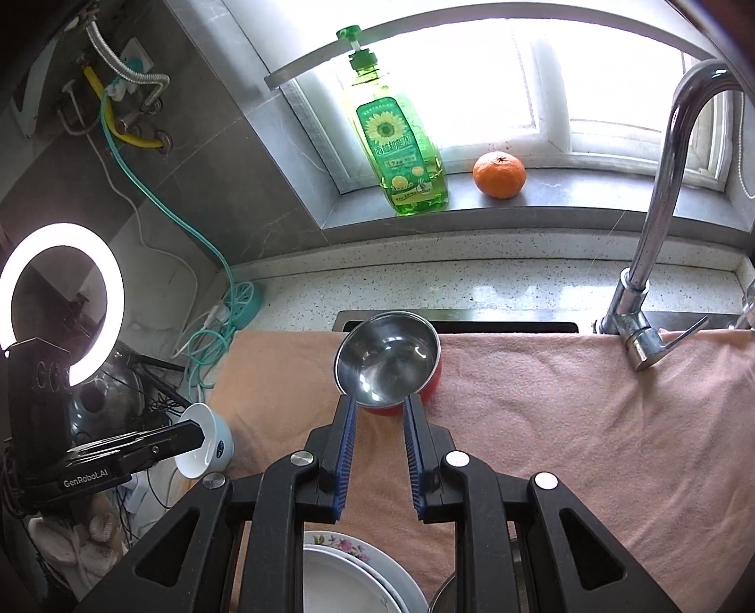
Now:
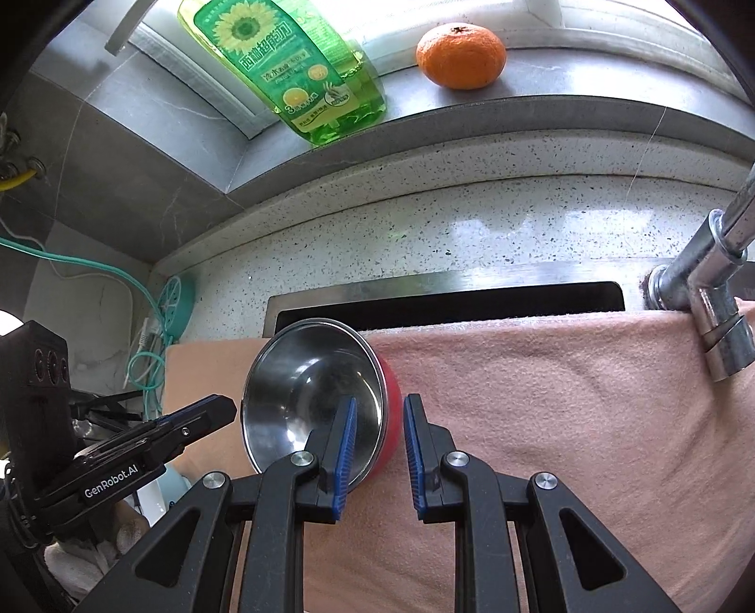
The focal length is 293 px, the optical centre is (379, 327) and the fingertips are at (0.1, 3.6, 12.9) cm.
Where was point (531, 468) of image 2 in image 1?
[513, 413]
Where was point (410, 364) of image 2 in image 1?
[444, 352]
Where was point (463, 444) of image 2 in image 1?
[473, 397]
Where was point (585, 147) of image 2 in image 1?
[566, 240]
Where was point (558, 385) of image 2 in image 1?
[531, 368]
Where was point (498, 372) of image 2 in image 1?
[495, 358]
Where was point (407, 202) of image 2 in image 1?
[449, 265]
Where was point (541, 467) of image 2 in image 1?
[520, 413]
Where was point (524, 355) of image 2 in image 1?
[511, 351]
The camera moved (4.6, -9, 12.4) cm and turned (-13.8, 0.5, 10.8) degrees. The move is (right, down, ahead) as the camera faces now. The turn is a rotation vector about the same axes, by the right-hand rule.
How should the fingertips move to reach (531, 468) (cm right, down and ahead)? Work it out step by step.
Match in image 1: (513, 413)
Lens distortion: too large to triangulate
Depth ≈ 14.3 cm
Right of the camera ≈ 9.1 cm
Down from the camera ≈ 8.4 cm
Offset = (right, down, depth) − fingertips = (9.1, 8.4, 14.3) − (0.1, 3.6, 12.9) = (9.0, 4.8, 1.4) cm
Between the fingers? no
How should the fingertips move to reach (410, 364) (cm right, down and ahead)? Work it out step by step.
Match in image 1: (444, 352)
Lens distortion: small
With the camera's turn undone = (444, 352) rotated by (13.8, -0.5, -10.8) degrees = (439, 269)
Disparity in y = 269 − 364 = -95 px
Pixels from centre = 269 − 327 = -58 px
Depth = (focal length × move down − pixels from centre × move ahead) ÷ disparity = (293 × (-9) − (-58) × 12.4) ÷ (-95) = (-2637 − (-719.2)) ÷ (-95) = -1917.8 ÷ (-95) = 20.2 cm
Right of the camera = (x − centre x) × depth ÷ focal length = (410 − 379) × 20.2 ÷ 293 = 2.1 cm
Down from the camera = (y − centre y) × depth ÷ focal length = (364 − 327) × 20.2 ÷ 293 = 2.6 cm
Offset = (right, down, depth) − fingertips = (2.1, 2.6, 20.2) − (0.1, 3.6, 12.9) = (2.0, -1.0, 7.3) cm
Between the fingers? no
